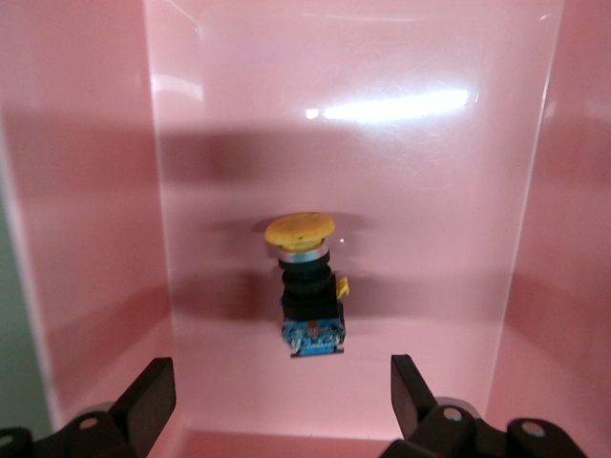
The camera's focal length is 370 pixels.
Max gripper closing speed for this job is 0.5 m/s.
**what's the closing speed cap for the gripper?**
0.5 m/s

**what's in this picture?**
A push button switch with a yellow mushroom head and a black and blue body lies in a glossy pink bin, with two black gripper fingers at the bottom edge.

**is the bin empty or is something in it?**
It's not empty, there's one item in it.

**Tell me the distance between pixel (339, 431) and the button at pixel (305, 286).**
approx 132 mm

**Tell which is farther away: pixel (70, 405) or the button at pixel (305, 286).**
My answer is the button at pixel (305, 286).

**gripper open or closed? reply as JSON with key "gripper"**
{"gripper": "open"}

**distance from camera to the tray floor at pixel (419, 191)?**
Roughly 216 mm.

